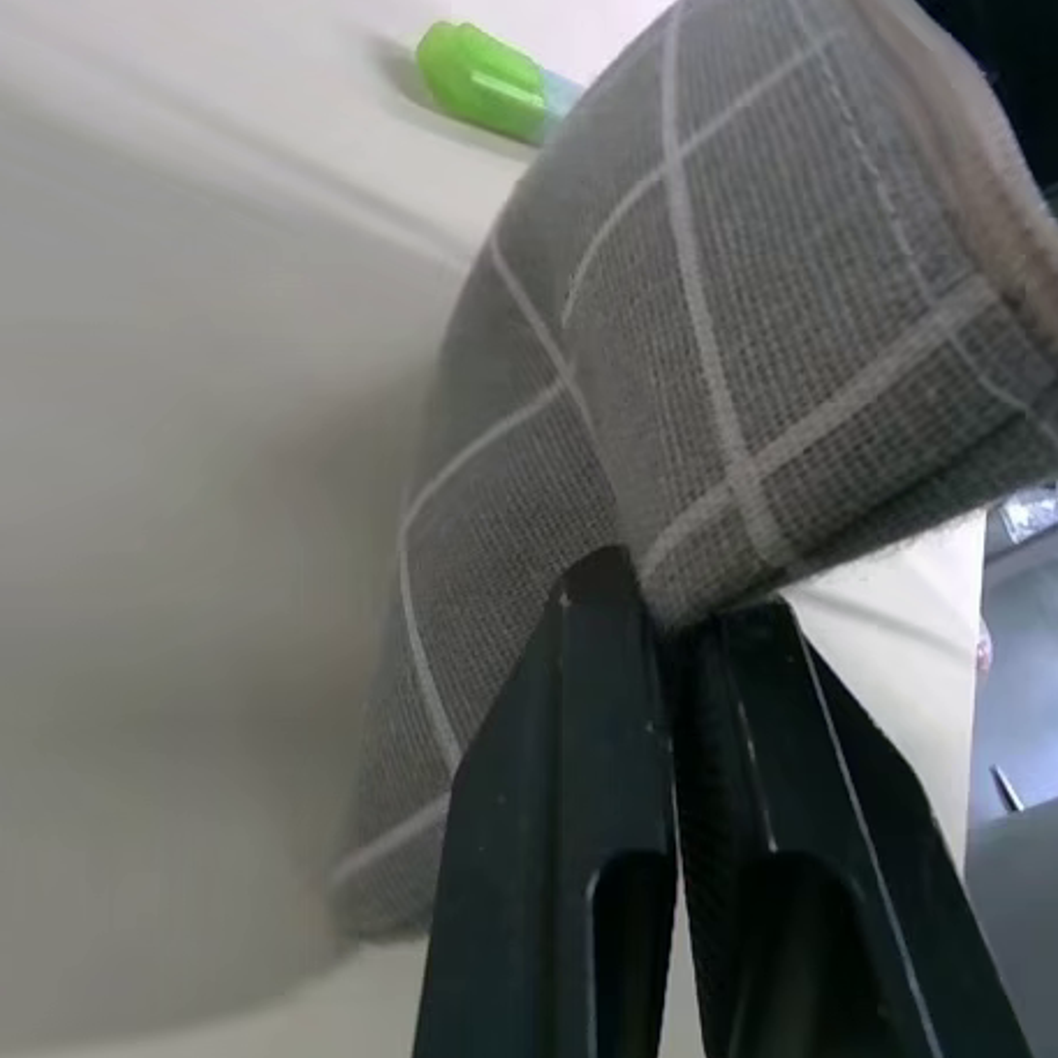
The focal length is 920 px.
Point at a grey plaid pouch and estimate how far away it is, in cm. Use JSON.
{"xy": [767, 353], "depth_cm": 7.5}
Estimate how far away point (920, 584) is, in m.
0.344
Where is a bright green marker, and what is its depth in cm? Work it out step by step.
Pixel: (482, 79)
Edges: (469, 124), (511, 44)
Apparent span = √((511 - 469)² + (124 - 44)²) = 90 px
Actual span ≈ 2.8 cm
Depth = focal length · actual span / apparent span = 920 · 2.8 / 90 = 28.6 cm
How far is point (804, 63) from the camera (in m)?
0.089
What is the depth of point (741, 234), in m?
0.084
